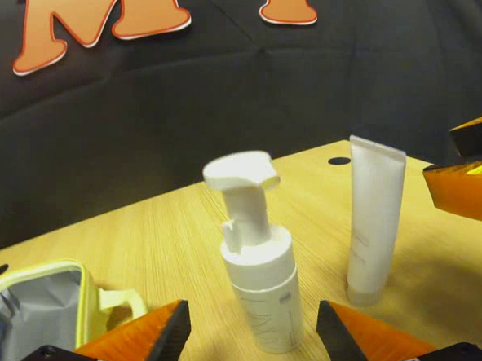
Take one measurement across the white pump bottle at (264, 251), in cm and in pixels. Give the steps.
True size ≈ 4.1 cm
Edges: (225, 261), (292, 245)
Size in pixels = √((292 − 225)² + (261 − 245)²) = 69 px
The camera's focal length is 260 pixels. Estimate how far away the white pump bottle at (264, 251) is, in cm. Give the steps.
Depth = focal length × true size ÷ size in pixels = 260 × 4.1 ÷ 69 = 15.4 cm
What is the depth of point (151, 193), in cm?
59.7
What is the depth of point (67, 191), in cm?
49.6
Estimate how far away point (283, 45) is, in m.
0.55
